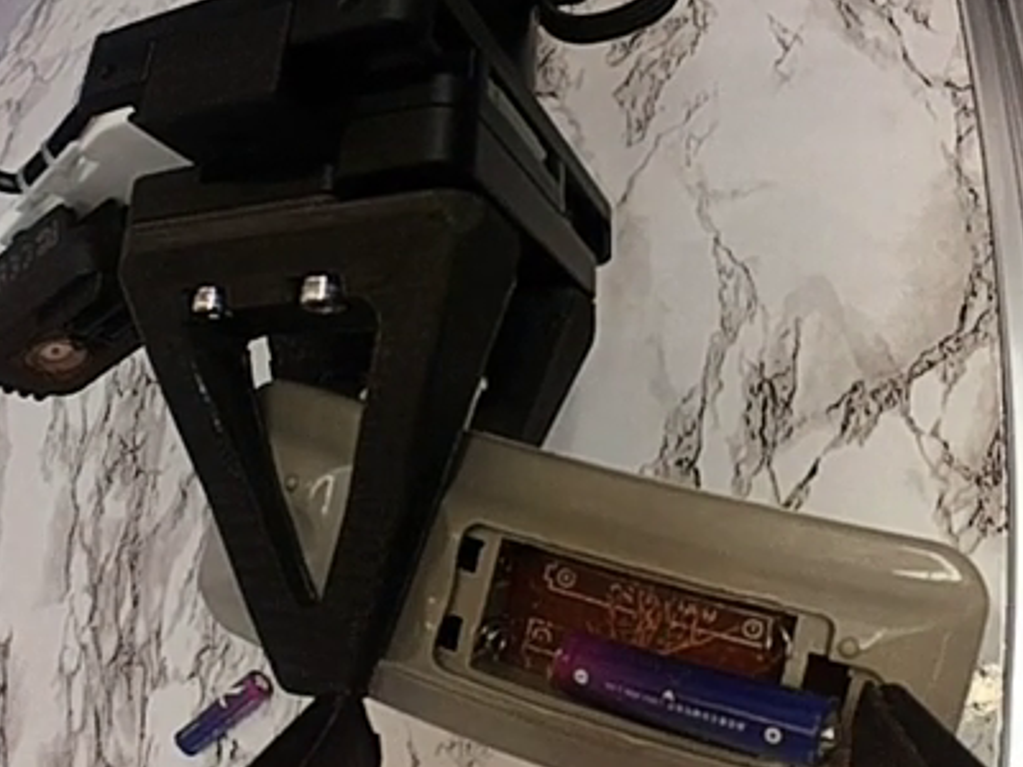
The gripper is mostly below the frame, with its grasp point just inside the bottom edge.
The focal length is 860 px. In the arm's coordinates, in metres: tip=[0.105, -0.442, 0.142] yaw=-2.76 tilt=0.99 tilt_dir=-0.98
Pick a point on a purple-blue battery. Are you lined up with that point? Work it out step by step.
Purple-blue battery: at (781, 724)
Spot straight below the gripper: (657, 739)
Error right in the picture ≈ 0.019 m
Error up in the picture ≈ 0.001 m
Picture right, in the arm's axes = (cos(yaw), sin(yaw)) = (cos(-2.76), sin(-2.76)) = (-0.928, -0.372)
Picture up, in the arm's axes = (-sin(yaw), cos(yaw)) = (0.372, -0.928)
Move = error right × picture right + error up × picture up = 0.019 × (-0.928, -0.372) + 0.001 × (0.372, -0.928) = (-0.017, -0.008) m
New position = tip + move = (0.105, -0.442) + (-0.017, -0.008) = (0.088, -0.450) m
Distance to move = √((-0.017)² + (-0.008)²) = 0.019 m
Lined up (within 0.02 m)? 0.019 < 0.02, so yes
